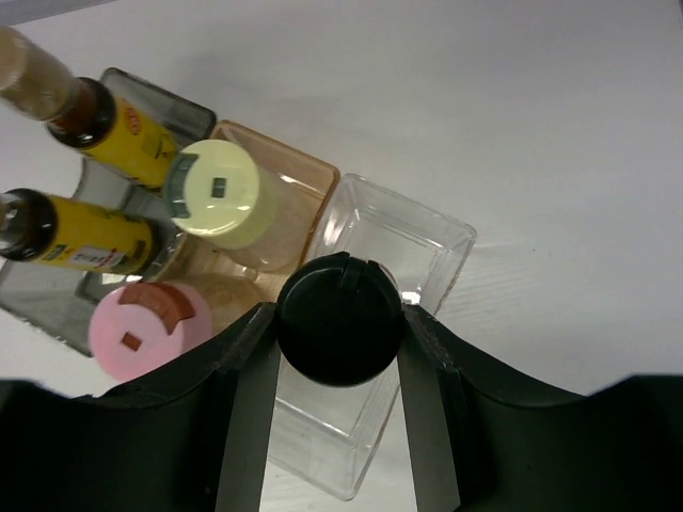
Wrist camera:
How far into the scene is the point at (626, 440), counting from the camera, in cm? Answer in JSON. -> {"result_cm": 3.4}
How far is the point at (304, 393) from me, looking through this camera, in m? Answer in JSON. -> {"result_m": 0.286}
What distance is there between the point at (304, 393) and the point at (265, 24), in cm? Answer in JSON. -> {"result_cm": 27.4}
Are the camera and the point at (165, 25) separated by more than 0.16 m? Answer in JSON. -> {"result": true}
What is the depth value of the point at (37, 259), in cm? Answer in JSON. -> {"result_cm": 20.5}
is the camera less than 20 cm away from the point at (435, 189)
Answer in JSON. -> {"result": false}
